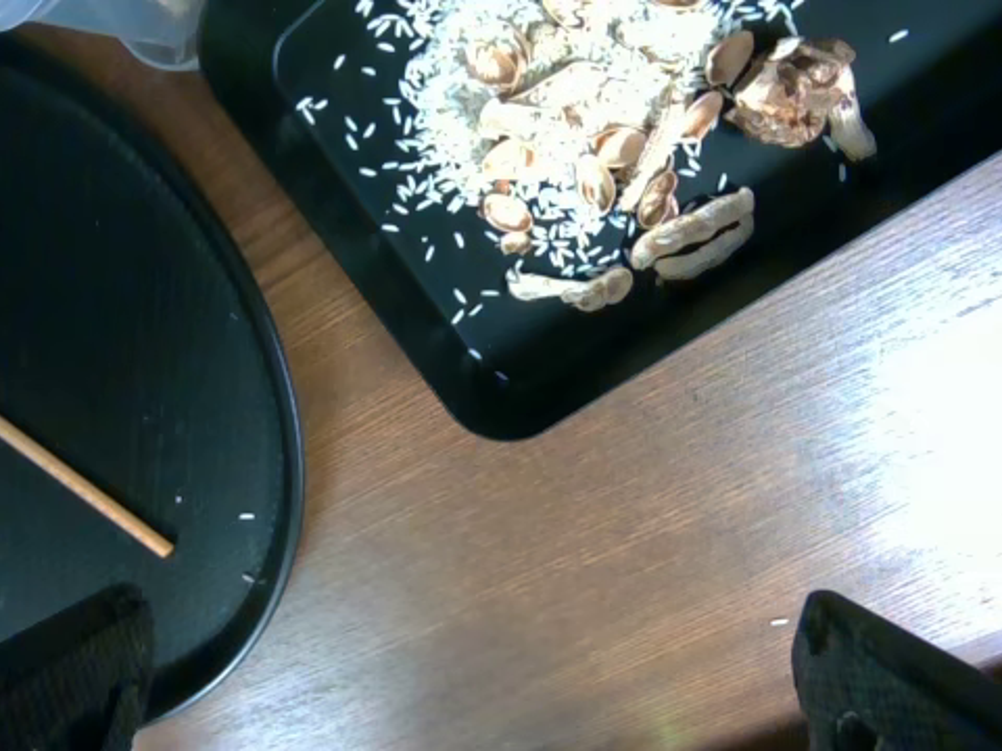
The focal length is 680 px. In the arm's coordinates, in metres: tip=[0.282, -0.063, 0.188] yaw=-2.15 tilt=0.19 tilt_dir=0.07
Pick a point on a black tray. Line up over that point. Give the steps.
Black tray: pixel (992, 63)
Where the gripper would land: (527, 334)
Gap right in the image: about 0.156 m
Gap up in the image: about 0.101 m
Image right, in the arm's axes = (cos(yaw), sin(yaw)) = (cos(-2.15), sin(-2.15)) = (-0.547, -0.837)
Image up, in the arm's axes = (-sin(yaw), cos(yaw)) = (0.837, -0.547)
Move = gap right * image right + gap up * image up = 0.156 * (-0.547, -0.837) + 0.101 * (0.837, -0.547) = (-0.001, -0.186) m
New position = tip + move = (0.282, -0.063) + (-0.001, -0.186) = (0.281, -0.249) m
Length of the move = sqrt((-0.001)^2 + (-0.186)^2) = 0.186 m
Lined up already (within 0.02 m)? 0.186 >= 0.02, so no
